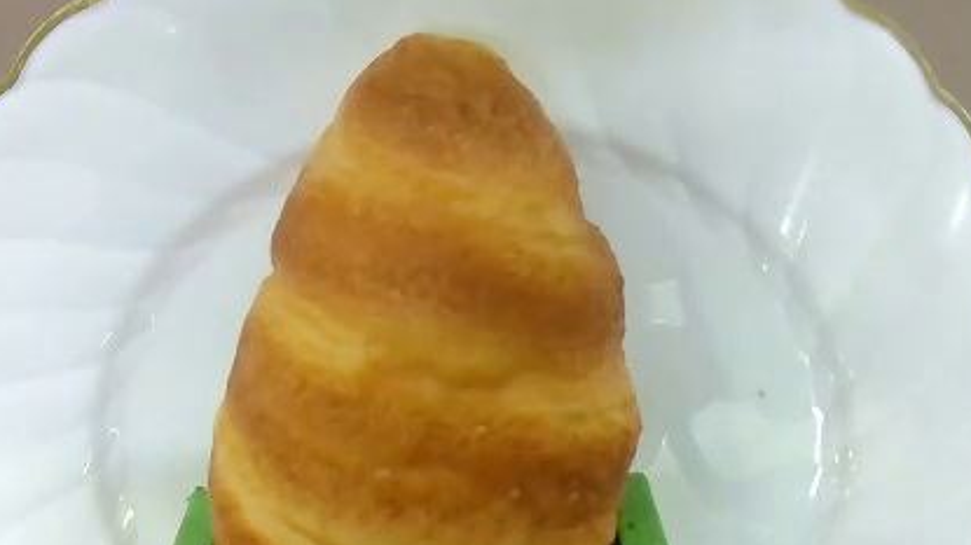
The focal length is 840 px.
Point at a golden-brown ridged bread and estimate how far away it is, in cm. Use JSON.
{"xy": [429, 431], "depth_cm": 10.5}
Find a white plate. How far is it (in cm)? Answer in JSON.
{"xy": [792, 197], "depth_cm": 11.9}
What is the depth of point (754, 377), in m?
0.14
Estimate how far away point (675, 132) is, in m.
0.12
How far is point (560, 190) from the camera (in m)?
0.11
